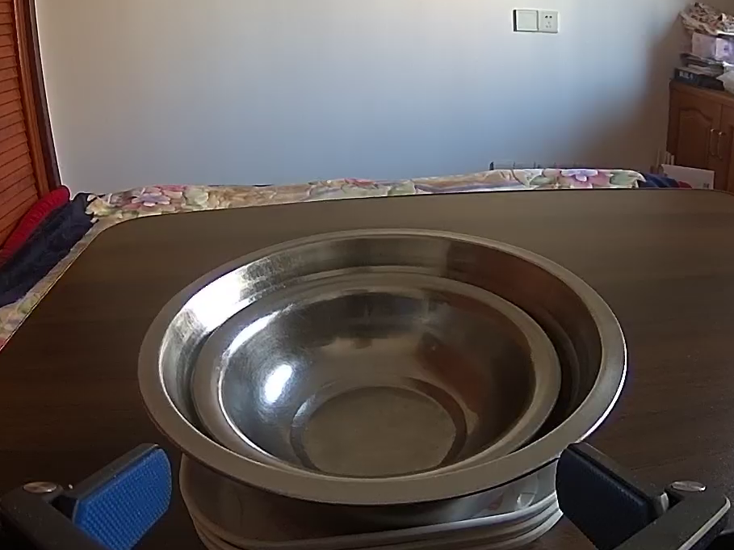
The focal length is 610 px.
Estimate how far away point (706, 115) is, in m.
1.86
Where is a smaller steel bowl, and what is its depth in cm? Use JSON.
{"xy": [346, 371], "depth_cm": 27.0}
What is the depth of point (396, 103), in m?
2.13
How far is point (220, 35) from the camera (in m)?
1.99
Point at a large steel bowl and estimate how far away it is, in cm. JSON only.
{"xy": [584, 331], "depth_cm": 22.4}
